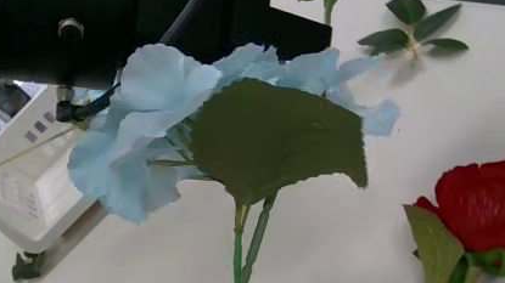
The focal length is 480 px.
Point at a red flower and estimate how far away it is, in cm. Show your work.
Position in the image: (478, 208)
Edge pixels: (465, 167), (465, 248)
Apparent size = 248 − 167 = 81 px
Real size ≈ 5.7 cm
Depth = focal length × real size ÷ apparent size = 480 × 5.7 ÷ 81 = 33.8 cm
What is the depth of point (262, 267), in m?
0.465
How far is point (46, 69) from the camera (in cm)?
23.2
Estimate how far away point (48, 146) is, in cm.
88.2
